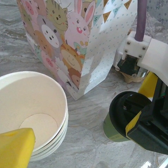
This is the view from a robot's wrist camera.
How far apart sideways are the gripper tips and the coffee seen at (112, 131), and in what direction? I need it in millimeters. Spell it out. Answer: right nineteen millimetres
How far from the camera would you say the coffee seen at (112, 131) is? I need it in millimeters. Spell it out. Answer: two hundred fifty-six millimetres
